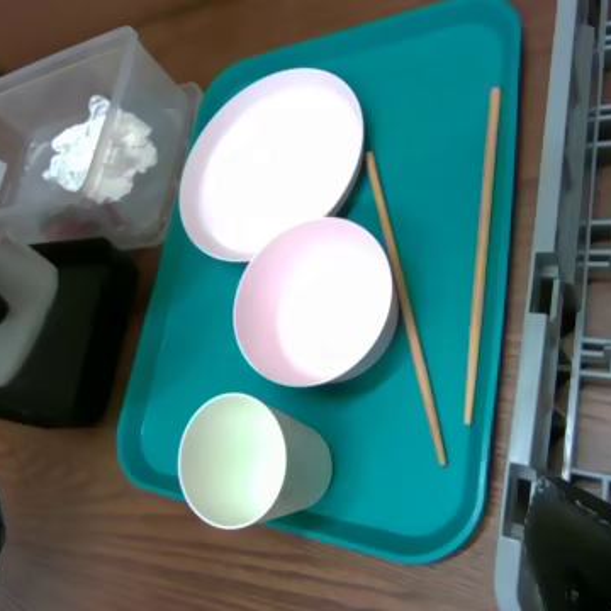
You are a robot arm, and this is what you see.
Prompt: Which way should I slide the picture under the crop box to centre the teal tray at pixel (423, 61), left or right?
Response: left

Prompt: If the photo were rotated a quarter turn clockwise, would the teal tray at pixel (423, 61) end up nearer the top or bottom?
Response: bottom

